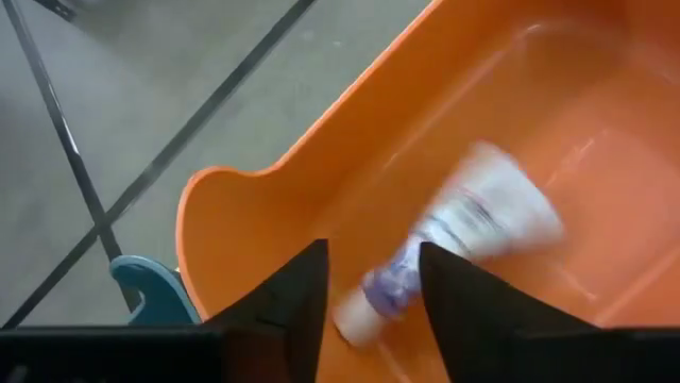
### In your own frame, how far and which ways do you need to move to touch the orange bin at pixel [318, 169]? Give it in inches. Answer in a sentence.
That's 0.8 inches to the left, 0.5 inches up and 2.1 inches forward.

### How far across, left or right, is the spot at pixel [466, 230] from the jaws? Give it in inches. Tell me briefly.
About 1.5 inches to the right, I think.

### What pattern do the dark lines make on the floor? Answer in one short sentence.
The dark lines cross each other, dividing the grey floor into tiles.

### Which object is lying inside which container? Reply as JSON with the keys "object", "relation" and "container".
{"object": "white and purple tube", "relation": "in", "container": "orange bin"}

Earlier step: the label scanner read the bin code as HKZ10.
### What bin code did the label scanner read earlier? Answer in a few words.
The code was HKZ10.

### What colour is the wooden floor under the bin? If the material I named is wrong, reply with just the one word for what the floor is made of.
Tile

